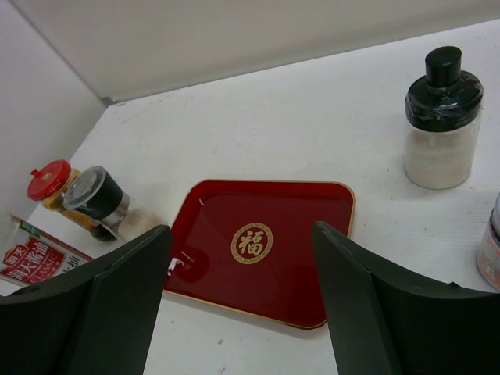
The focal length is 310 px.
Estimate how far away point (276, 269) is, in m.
0.344
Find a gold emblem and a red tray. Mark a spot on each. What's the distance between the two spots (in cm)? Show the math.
Gold emblem: at (252, 241), depth ≈ 37.8 cm
Red tray: at (244, 254), depth ≈ 37.2 cm
Gap across the image ≈ 1.8 cm
Depth gap = 37.8 − 37.2 = 0.6 cm
Total distance = √(gap across the image² + depth gap²) = √(1.8² + 0.6²) = 1.9 cm
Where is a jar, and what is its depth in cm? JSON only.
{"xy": [443, 99], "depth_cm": 25.0}
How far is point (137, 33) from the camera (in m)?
0.661
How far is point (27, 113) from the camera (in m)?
0.707
